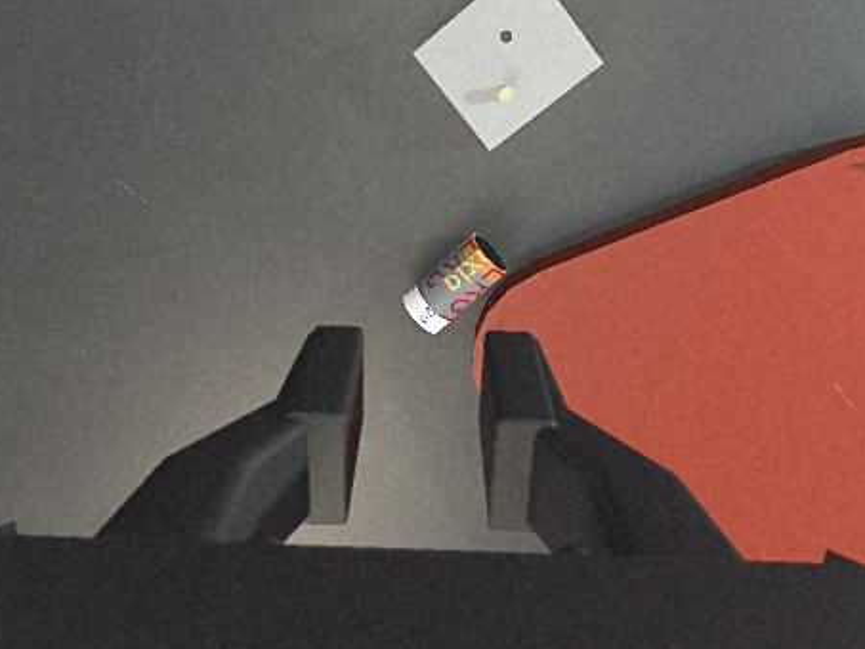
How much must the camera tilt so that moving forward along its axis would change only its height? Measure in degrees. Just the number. 25
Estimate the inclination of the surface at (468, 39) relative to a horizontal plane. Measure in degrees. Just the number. 0
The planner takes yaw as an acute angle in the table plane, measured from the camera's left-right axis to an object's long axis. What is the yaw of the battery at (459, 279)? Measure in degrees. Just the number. 45
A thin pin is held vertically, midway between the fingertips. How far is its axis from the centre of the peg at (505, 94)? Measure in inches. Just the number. 1.3
